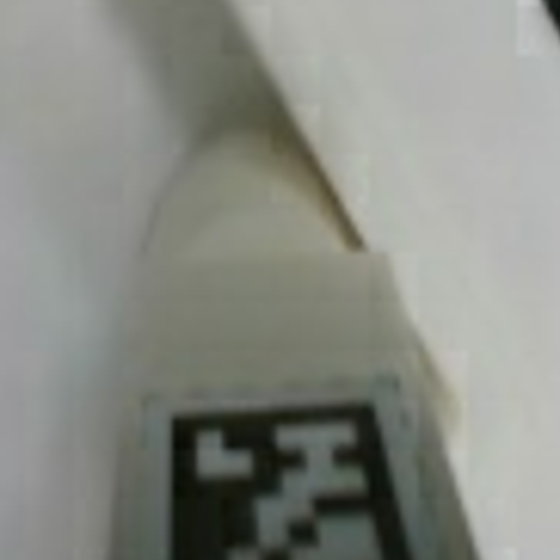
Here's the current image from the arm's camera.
Prompt: Let me check the distance from pixel (224, 46) to the point @ (255, 200).
Response: A string stretched from pixel (224, 46) to the point @ (255, 200) would measure 0.021 metres.

Prompt: How far is pixel (64, 144) from pixel (243, 3)?
Response: Pixel (243, 3) lies at a distance from pixel (64, 144) of about 0.038 metres.

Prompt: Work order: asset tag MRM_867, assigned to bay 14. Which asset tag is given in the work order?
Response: The asset tag is MRM_867.

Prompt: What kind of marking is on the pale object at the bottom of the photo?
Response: It has a black and white pattern of blocky squares, like a square code marker.

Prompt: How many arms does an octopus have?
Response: An octopus has eight arms.

Prompt: How far is the point @ (255, 200) from me, looking through this camera?
Response: The range from the camera to the point @ (255, 200) is 0.124 metres.

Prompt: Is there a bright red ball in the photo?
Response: No, there is no bright red ball in the photo.

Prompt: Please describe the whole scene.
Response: The photo is a blurry close-up of a pale object with a rounded top, carrying a black and white blocky marker near the bottom. Around it are plain white and light grey surfaces, with a darker shadow toward the top.

